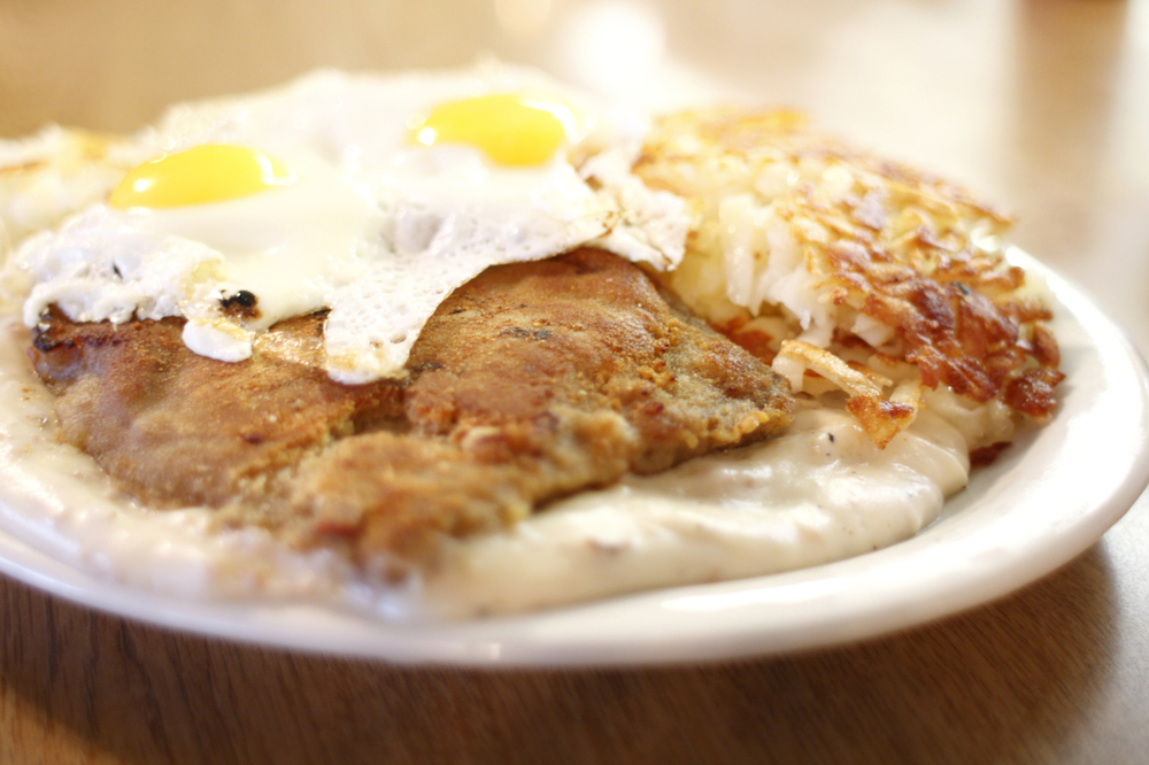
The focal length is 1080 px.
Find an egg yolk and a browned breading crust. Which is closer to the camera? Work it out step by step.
Egg yolk: at (200, 178), depth ≈ 26.8 cm
Browned breading crust: at (422, 433), depth ≈ 21.2 cm
Depths: 21.2 < 26.8
Closer to the camera: browned breading crust
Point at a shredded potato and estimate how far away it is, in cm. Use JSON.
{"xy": [853, 268], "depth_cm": 25.6}
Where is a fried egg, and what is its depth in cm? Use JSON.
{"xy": [349, 211], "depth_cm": 27.0}
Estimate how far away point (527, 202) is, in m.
0.273
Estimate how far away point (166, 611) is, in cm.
18.6
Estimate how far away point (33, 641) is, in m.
0.215
